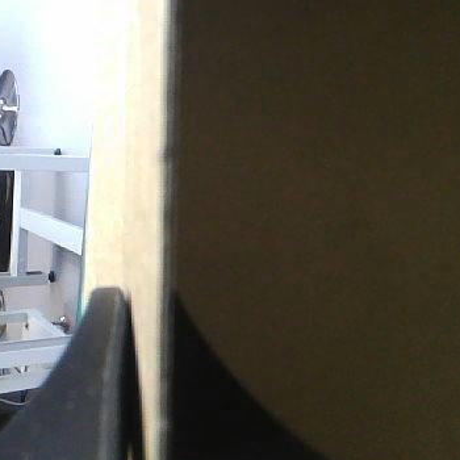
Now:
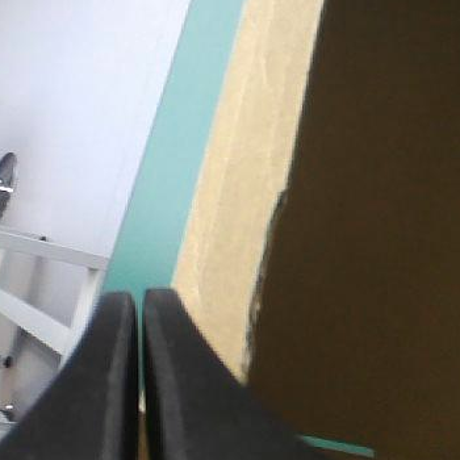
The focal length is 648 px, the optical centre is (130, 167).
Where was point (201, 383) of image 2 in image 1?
on the gripper
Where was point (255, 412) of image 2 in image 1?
on the gripper
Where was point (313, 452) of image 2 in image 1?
on the gripper
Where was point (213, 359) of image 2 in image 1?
on the gripper
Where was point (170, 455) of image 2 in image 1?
on the gripper
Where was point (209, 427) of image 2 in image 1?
on the gripper
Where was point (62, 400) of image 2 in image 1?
on the gripper
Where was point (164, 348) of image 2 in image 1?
on the gripper
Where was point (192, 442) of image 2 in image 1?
on the gripper
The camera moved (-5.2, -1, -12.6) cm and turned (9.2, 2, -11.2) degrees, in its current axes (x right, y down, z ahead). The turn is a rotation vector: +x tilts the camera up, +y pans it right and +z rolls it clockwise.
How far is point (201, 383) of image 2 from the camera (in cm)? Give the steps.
Same point in image 1: it moves with the camera, so can't triangulate
Estimated depth ≈ 8.4 cm
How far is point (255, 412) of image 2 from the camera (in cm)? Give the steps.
Same point in image 1: it moves with the camera, so can't triangulate
Estimated depth ≈ 7.7 cm
